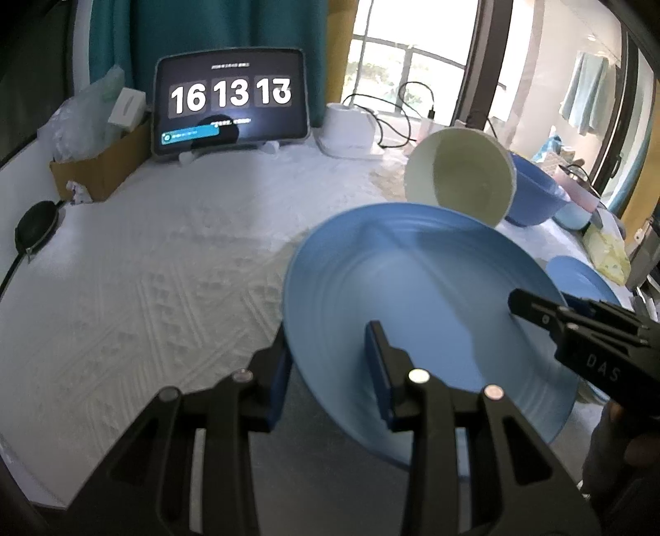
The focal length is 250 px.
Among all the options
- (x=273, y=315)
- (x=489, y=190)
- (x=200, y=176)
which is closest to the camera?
(x=273, y=315)

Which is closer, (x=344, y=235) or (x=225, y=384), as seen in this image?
(x=225, y=384)

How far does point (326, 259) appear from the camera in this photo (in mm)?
156

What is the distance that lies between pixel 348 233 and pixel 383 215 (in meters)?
0.04

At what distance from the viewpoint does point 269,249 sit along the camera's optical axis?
206mm

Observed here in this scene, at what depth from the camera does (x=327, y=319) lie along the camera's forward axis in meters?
0.13

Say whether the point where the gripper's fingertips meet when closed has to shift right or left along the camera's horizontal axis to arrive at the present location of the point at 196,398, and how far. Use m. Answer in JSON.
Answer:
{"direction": "left", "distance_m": 0.046}

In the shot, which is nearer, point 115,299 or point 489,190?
point 115,299

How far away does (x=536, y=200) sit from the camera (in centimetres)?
24.2

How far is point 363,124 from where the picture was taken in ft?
1.19

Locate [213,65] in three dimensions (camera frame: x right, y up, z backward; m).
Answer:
(-0.176, 0.309, -0.267)

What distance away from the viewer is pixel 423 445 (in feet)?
0.17

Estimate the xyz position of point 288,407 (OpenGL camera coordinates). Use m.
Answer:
(-0.022, -0.078, -0.124)

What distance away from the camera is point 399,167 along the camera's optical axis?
0.37 meters

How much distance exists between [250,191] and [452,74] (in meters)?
2.23

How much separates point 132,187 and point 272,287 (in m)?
0.26

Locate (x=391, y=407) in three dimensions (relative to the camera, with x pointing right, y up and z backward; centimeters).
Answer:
(2.0, -4.5, -7.1)

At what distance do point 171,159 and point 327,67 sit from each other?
0.979 feet

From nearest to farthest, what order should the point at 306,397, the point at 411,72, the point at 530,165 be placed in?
the point at 306,397 < the point at 530,165 < the point at 411,72

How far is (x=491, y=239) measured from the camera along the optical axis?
0.587 ft

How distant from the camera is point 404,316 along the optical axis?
14.3cm

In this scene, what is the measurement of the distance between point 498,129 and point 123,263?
2522mm

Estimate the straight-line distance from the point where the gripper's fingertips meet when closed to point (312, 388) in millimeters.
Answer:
47

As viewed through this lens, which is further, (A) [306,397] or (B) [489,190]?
(B) [489,190]

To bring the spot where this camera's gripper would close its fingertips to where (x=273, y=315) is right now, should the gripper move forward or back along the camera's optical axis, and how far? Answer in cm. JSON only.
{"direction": "forward", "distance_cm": 3.3}

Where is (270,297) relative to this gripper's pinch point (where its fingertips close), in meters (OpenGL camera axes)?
(-0.040, 0.013, -0.043)

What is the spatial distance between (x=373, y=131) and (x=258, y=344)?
381mm
